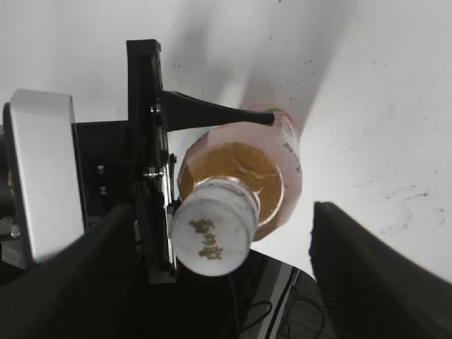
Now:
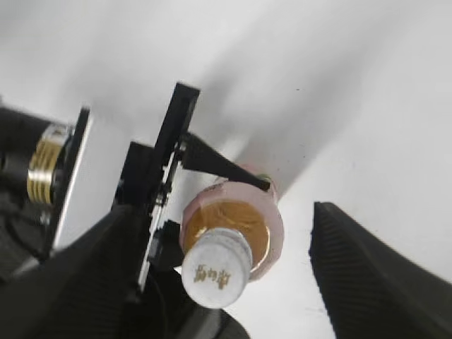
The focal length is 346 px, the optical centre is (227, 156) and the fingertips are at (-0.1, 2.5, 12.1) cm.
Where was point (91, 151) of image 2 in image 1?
[29, 144]
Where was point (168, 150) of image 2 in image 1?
[144, 118]
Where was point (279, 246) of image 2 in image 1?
[297, 182]
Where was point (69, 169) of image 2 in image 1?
[15, 171]
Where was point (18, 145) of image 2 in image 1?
out of view
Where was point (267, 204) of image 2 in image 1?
[268, 139]
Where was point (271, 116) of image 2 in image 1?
[264, 42]
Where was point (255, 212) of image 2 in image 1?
[253, 153]
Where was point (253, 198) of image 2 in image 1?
[248, 137]
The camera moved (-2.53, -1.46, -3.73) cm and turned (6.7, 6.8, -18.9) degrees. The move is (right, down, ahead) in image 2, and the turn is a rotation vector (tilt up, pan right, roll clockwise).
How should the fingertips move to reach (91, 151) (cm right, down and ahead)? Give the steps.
Match in image 1: (29, 144)
Lens distortion: small
Without the rotation = (29, 144) rotated by (-6.7, -6.8, 18.9) degrees = (-18, 109)
Parallax in x = -18 - 91 = -109 px
Pixels from centre = -18 - 227 = -245 px
Depth = (focal length * move right - pixels from centre * move ahead) / parallax = (346 * (-2.53) - (-245) * (-3.73)) / (-109) = (-875.38 - 913.85) / (-109) = -1789.23 / (-109) = 16.4 cm
Right of the camera = (x - centre x) * depth / focal length = (91 - 227) * 16.4 / 346 = -6.4 cm
Down from the camera = (y - centre y) * depth / focal length = (151 - 156) * 16.4 / 346 = -0.2 cm
From the fingertips = (right, down, depth) - fingertips = (-6.4, -0.2, 16.4) - (-0.1, 2.5, 12.1) = (-6.3, -2.7, 4.3) cm
Would the fingertips close on that exact spot? no
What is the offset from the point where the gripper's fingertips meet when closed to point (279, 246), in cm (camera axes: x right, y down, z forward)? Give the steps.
Match in image 1: (297, 182)
Lens distortion: small
Without the rotation = (297, 182) rotated by (-6.7, -6.8, 18.9) degrees = (238, 237)
Parallax in x = 238 - 279 = -41 px
Pixels from centre = 238 - 227 = 11 px
Depth = (focal length * move right - pixels from centre * move ahead) / parallax = (346 * (-2.53) - 11 * (-3.73)) / (-41) = (-875.38 - (-41.03)) / (-41) = -834.35 / (-41) = 20.4 cm
Right of the camera = (x - centre x) * depth / focal length = (279 - 227) * 20.4 / 346 = 3.1 cm
Down from the camera = (y - centre y) * depth / focal length = (246 - 156) * 20.4 / 346 = 5.3 cm
From the fingertips = (right, down, depth) - fingertips = (3.1, 5.3, 20.4) - (-0.1, 2.5, 12.1) = (3.2, 2.8, 8.3) cm
Would the fingertips close on that exact spot? no
